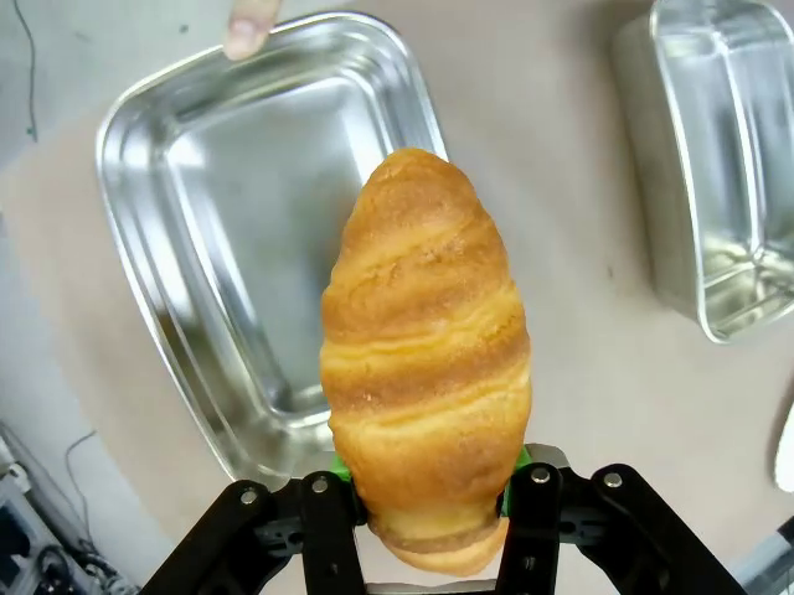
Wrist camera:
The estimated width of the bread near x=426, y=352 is 5.1 cm.
